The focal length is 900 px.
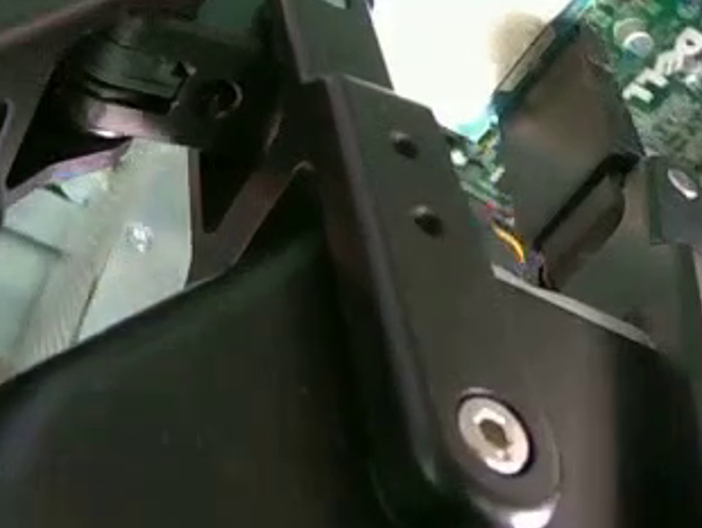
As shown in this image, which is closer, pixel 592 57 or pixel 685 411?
pixel 685 411

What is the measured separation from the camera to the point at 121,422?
63mm

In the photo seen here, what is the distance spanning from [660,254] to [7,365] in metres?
0.074

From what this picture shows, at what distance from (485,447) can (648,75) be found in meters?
0.200

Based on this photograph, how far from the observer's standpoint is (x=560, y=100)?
14.7 cm

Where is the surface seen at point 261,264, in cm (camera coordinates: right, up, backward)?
(-0.8, 0.0, -8.1)

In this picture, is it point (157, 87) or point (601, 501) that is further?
point (157, 87)

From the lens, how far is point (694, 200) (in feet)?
0.409

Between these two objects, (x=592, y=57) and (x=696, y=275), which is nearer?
(x=696, y=275)

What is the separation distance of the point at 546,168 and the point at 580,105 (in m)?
0.012

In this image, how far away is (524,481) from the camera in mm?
66

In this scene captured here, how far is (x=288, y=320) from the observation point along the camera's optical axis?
7.6 cm

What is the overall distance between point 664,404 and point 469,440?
0.109 ft

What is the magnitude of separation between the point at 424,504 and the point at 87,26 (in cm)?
6.0

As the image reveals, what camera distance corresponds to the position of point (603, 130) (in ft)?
0.437

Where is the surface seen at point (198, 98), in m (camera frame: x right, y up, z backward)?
(-0.019, 0.021, -0.112)

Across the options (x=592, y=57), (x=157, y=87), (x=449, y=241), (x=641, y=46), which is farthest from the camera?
(x=641, y=46)

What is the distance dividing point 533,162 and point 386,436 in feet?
0.294

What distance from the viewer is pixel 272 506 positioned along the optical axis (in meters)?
0.064

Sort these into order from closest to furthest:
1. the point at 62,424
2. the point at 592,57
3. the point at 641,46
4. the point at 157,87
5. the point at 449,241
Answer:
the point at 62,424
the point at 449,241
the point at 157,87
the point at 592,57
the point at 641,46

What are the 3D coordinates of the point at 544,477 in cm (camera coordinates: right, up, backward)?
(1.4, -1.6, -6.7)

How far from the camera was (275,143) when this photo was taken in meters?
0.100

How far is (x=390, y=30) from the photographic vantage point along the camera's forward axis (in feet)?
0.492
